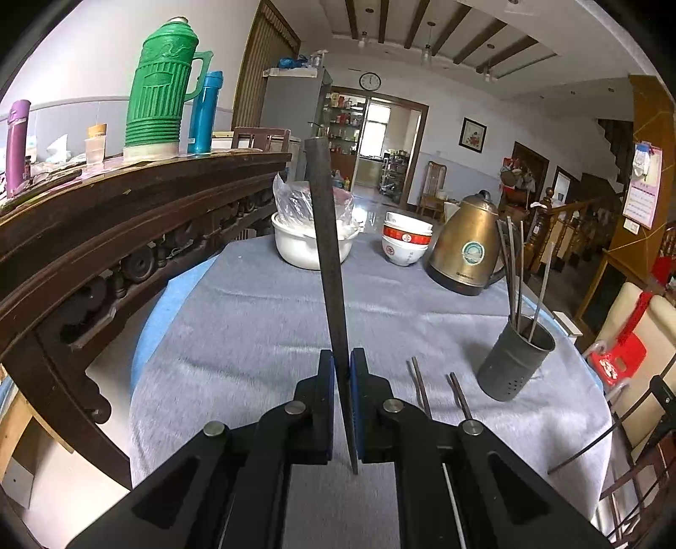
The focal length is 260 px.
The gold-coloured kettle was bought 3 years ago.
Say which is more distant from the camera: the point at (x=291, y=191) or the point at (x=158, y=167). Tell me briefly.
The point at (x=291, y=191).
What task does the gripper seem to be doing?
It seems to be picking up chopsticks from the table and putting them in the dark cup.
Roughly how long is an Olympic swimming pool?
An Olympic swimming pool is 50 metres long.
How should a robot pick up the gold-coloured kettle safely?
By its handle, keeping it upright
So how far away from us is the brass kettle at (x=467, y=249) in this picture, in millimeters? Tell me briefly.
About 499 mm.
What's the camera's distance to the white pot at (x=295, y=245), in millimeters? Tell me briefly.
471 mm.
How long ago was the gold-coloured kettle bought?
The kettle was bought 3 years ago.
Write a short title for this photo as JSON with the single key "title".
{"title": "A Gripper at Work Over a Cloth-Covered Table"}
